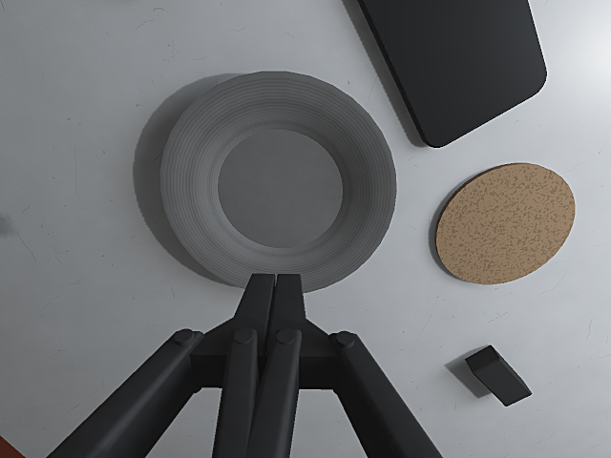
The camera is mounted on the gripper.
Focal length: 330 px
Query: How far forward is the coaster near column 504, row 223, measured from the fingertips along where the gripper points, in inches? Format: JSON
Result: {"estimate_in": 4.8}
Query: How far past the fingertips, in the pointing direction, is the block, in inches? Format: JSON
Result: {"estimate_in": 4.2}
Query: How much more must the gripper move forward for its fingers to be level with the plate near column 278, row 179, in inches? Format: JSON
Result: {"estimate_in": 4.8}
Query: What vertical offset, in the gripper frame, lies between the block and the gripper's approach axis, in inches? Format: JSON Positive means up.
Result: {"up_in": -6.9}
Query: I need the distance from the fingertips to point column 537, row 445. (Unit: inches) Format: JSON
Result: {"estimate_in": 16.8}
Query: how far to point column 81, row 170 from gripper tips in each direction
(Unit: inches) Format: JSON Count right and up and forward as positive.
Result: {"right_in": -5.7, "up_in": 0.2, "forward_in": 4.9}
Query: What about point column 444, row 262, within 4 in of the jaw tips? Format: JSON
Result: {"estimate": false}
